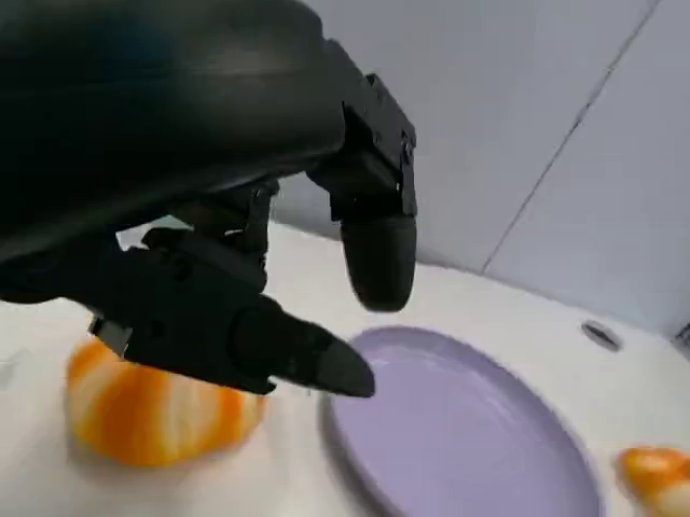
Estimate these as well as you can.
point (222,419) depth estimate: 235 mm
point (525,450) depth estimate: 311 mm
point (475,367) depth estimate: 373 mm
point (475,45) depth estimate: 463 mm
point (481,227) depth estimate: 580 mm
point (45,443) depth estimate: 209 mm
